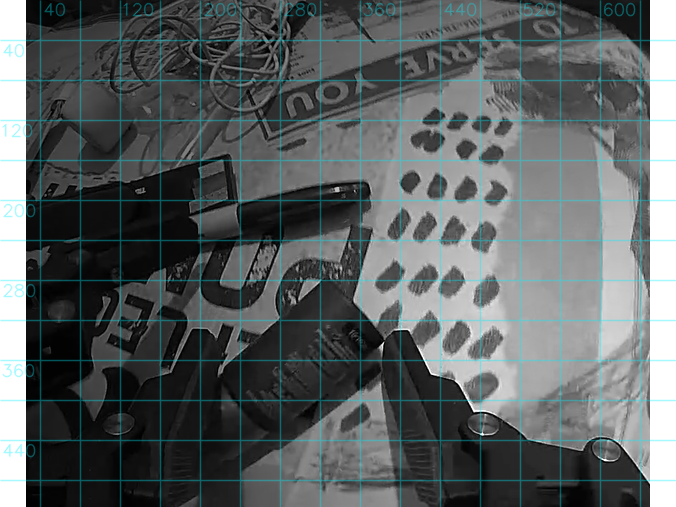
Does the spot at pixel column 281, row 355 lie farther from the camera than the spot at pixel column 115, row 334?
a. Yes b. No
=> b
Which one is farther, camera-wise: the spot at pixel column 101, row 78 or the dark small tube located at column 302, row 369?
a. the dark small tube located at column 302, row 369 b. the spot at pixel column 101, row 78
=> b
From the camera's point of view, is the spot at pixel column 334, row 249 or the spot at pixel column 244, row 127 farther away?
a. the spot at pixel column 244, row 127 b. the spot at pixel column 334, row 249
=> a
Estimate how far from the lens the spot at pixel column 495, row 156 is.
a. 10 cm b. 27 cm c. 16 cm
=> c
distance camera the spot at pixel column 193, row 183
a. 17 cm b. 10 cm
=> a
